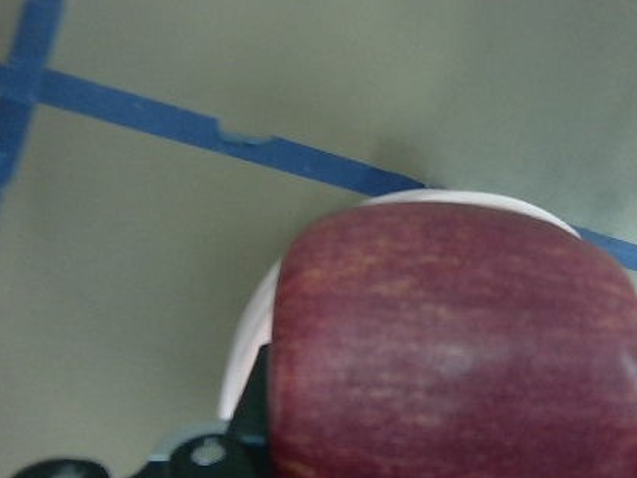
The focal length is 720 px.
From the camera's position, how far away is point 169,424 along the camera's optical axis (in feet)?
0.813

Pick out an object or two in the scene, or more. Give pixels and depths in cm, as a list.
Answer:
- apple (467,376): 11.3 cm

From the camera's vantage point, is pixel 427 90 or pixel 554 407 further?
pixel 427 90

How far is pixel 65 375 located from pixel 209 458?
140mm

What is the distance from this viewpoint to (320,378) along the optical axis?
117 millimetres

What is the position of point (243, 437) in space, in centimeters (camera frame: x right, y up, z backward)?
(-1.2, -3.1, -11.9)

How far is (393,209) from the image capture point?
0.139 m

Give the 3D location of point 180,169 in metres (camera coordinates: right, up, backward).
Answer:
(-0.042, 0.021, -0.225)

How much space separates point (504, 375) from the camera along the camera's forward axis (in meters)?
0.114

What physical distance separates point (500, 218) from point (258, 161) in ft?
0.358

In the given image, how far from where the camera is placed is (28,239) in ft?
0.727

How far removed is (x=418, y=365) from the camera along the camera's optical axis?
0.375 feet

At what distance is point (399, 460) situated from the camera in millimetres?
112

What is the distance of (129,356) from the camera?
0.238 metres

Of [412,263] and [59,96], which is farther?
[59,96]

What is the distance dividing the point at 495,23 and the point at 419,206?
0.396ft

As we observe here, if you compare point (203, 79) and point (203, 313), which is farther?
point (203, 313)

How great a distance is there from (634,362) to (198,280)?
149 millimetres
